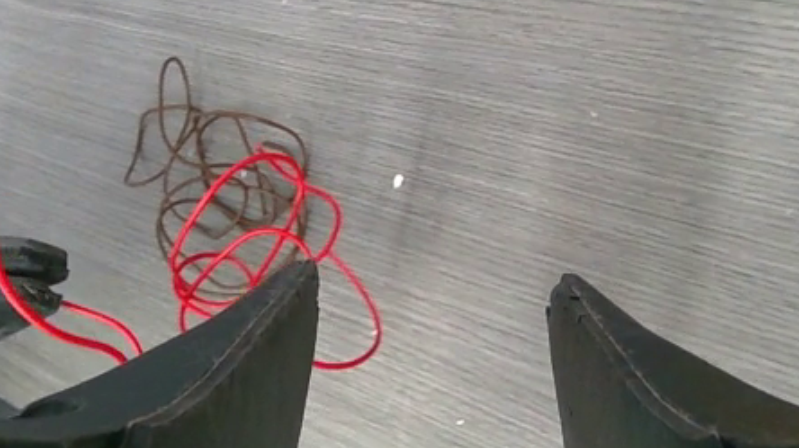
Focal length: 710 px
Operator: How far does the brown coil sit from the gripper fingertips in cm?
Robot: 21.7
